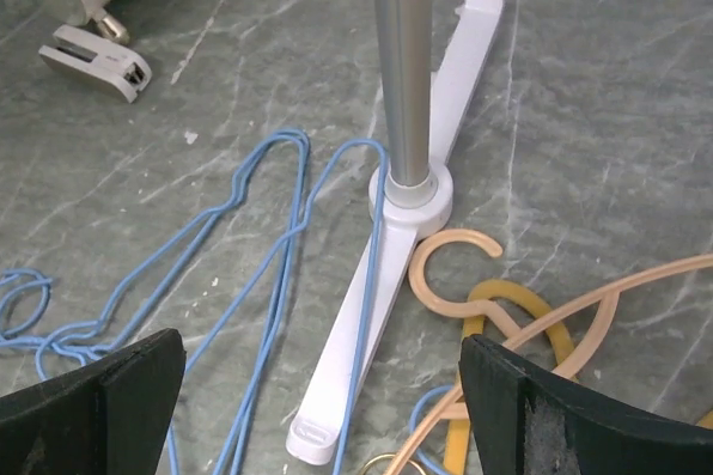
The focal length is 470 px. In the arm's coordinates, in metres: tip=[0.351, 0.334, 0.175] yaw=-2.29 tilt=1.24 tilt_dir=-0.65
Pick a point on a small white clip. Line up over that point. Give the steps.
Small white clip: pixel (99, 62)
Where the gripper would land: (382, 397)
Gap right in the image ≈ -0.233 m
Gap up in the image ≈ 0.283 m
Image right, in the arm's axes = (cos(yaw), sin(yaw)) = (cos(-2.29), sin(-2.29)) = (-0.659, -0.752)
Image up, in the arm's axes = (-sin(yaw), cos(yaw)) = (0.752, -0.659)
Move = gap right × image right + gap up × image up = -0.233 × (-0.659, -0.752) + 0.283 × (0.752, -0.659) = (0.366, -0.011) m
New position = tip + move = (0.351, 0.334) + (0.366, -0.011) = (0.717, 0.323) m
Length of the move = √(0.366² + (-0.011)²) = 0.366 m
Already lined up (within 0.02 m)? 0.366 ≥ 0.02, so no
